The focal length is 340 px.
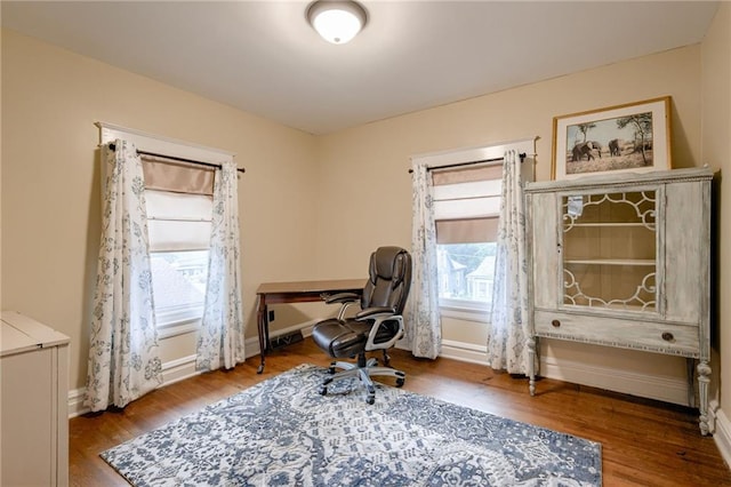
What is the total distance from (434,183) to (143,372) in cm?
303

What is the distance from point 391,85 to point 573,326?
2401mm

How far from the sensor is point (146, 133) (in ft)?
9.07

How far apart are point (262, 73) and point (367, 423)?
2717mm

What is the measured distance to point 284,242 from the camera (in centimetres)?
407

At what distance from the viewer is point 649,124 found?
8.16ft

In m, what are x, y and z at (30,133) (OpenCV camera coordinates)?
(-2.19, -0.72, 2.24)

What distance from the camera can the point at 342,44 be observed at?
7.49 ft

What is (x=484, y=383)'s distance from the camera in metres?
2.85

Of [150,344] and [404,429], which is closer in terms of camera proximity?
[404,429]

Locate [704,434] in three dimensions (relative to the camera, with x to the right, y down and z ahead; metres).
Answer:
(2.02, 1.14, 2.04)

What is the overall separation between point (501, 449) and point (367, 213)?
2.71m

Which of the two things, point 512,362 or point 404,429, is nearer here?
point 404,429

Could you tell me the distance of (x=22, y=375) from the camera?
148 cm

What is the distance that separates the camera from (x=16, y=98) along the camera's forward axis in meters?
2.19

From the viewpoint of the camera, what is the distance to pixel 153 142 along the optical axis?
281 cm

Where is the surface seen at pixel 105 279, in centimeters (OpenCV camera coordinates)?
(-183, 25, 241)

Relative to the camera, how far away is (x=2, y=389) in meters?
1.43

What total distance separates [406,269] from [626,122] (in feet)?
6.54

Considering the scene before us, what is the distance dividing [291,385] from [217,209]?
1740 mm

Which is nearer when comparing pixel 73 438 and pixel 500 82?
pixel 73 438
